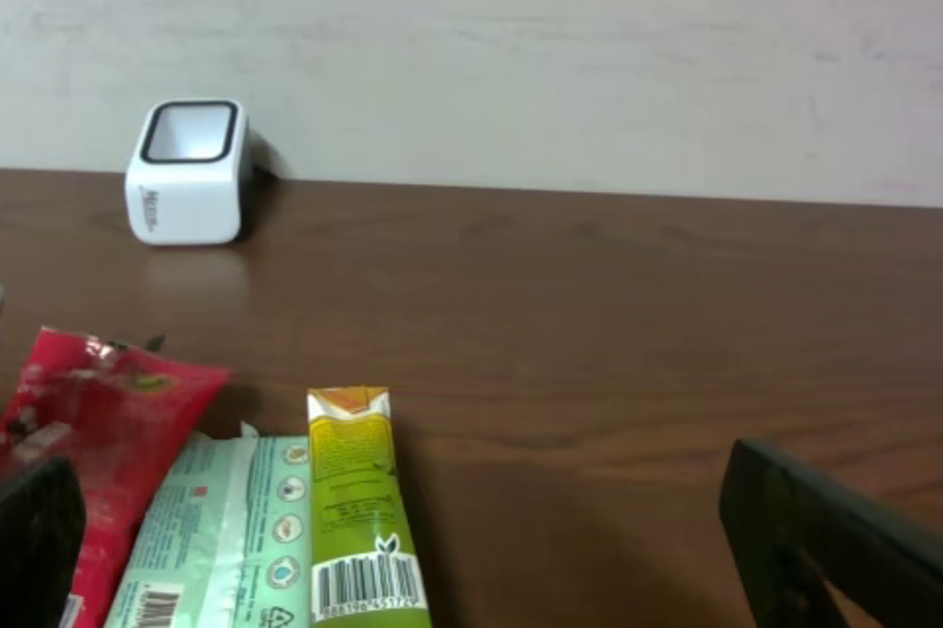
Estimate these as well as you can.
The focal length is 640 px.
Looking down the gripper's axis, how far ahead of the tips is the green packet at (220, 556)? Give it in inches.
Roughly 4.2 inches.

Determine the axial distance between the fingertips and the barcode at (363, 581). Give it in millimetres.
70 millimetres or so.

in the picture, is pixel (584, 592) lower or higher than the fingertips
In the picture, pixel (584, 592) appears lower than the fingertips.

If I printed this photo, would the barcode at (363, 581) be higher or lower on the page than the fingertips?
In the photo, the barcode at (363, 581) appears lower than the fingertips.

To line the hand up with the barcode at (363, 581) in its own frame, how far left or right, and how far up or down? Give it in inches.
Shift 0.3 inches left and 4.0 inches down.

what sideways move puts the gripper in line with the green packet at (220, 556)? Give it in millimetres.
Probably 67 millimetres left.

